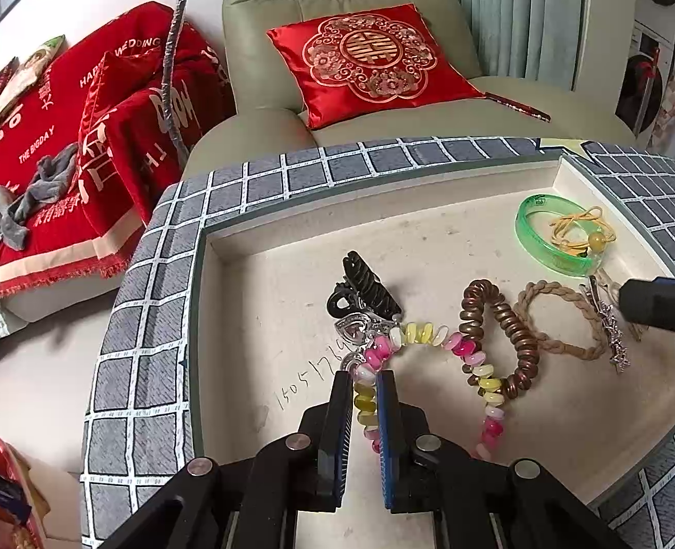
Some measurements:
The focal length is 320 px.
What distance separates the cream tray at (239, 308) from the camera (cm)?
Answer:
18.6
How far back from the lens is the point at (590, 253) (cm)?
Answer:
15.8
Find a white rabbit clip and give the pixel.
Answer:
White rabbit clip not visible
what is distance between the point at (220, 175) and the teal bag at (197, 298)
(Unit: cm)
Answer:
Can't see any teal bag
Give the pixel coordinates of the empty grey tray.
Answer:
Not found
